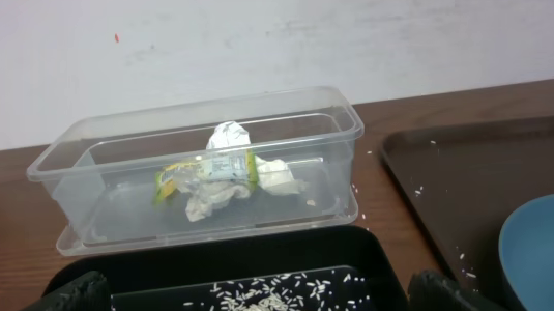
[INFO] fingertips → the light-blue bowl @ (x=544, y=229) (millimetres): 293
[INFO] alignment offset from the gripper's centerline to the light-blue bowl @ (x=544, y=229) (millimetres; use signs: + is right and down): [233, 91]
